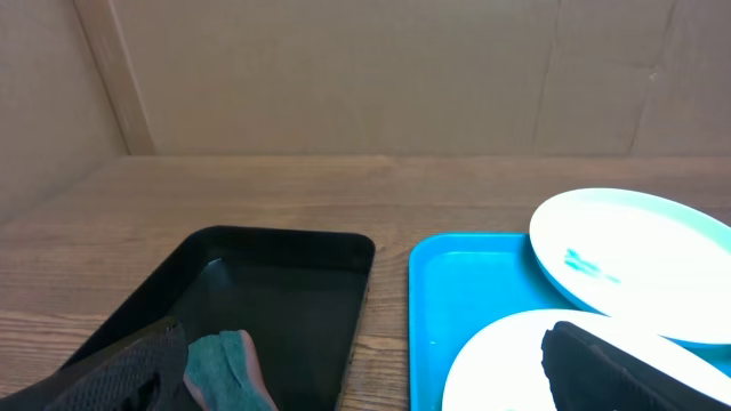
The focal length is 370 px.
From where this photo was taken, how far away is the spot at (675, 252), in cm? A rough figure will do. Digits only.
34

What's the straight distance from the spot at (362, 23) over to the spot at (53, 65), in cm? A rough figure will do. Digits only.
48

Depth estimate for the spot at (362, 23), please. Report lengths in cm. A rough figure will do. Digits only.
53

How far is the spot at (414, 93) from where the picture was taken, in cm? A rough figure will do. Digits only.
57

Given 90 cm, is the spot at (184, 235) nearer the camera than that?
yes

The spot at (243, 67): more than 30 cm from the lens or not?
yes

